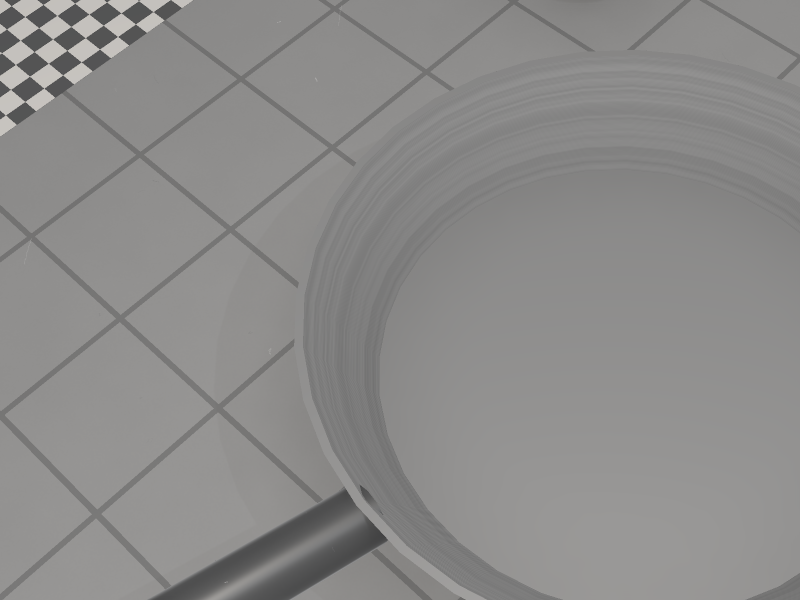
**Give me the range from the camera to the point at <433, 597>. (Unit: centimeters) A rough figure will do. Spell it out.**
forty-three centimetres

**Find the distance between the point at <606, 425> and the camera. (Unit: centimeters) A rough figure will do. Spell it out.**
forty-six centimetres

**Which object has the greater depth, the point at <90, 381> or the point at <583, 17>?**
the point at <583, 17>

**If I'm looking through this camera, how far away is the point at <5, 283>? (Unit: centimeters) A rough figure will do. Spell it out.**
fifty-one centimetres

